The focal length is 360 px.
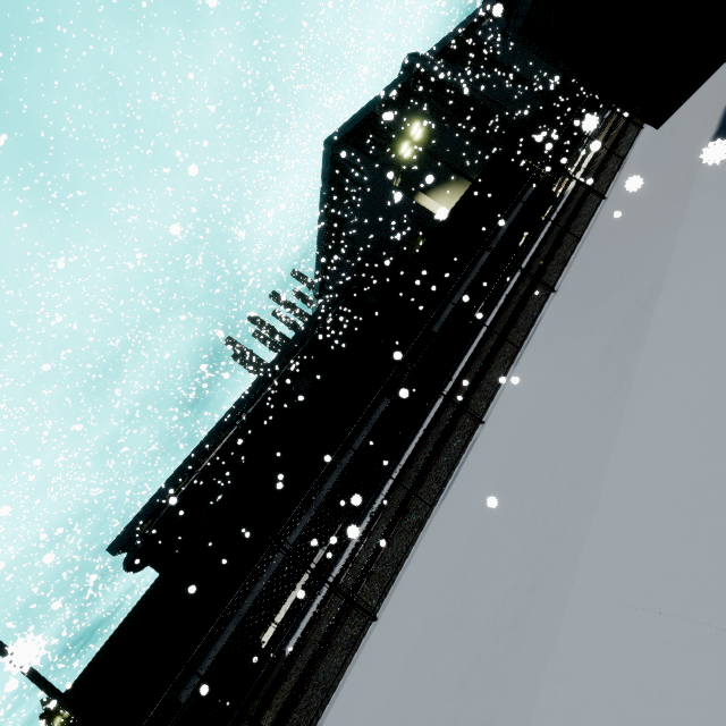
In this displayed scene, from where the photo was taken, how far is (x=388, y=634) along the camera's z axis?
540 centimetres

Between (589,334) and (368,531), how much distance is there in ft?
23.3

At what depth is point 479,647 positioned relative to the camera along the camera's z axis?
3846 mm

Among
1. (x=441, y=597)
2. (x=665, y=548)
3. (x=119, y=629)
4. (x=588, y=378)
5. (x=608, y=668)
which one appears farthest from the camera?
(x=119, y=629)

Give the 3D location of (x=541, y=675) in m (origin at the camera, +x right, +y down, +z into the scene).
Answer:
(1.53, 2.68, 3.12)

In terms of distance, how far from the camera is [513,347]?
29.4ft

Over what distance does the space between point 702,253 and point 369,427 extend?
985 cm

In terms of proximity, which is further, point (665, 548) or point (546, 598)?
point (546, 598)

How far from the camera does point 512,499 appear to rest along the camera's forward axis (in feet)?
15.9

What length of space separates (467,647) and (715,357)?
3.70 m

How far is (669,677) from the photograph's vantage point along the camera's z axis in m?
1.87

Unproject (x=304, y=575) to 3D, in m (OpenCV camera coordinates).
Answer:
(-2.70, 9.82, 16.77)

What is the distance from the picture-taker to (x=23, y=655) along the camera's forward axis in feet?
5.96

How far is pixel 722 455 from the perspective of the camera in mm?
2373

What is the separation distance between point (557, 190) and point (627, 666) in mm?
25704

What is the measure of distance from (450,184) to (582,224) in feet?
65.9

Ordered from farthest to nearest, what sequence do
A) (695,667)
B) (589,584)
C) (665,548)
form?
1. (589,584)
2. (665,548)
3. (695,667)

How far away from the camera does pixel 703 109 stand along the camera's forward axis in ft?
29.3

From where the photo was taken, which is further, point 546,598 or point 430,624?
point 430,624

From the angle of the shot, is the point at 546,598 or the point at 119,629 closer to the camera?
the point at 546,598

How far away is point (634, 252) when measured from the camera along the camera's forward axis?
280 inches

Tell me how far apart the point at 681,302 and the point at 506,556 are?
3.41 metres

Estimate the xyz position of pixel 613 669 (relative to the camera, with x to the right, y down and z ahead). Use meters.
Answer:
(1.48, 1.81, 2.14)
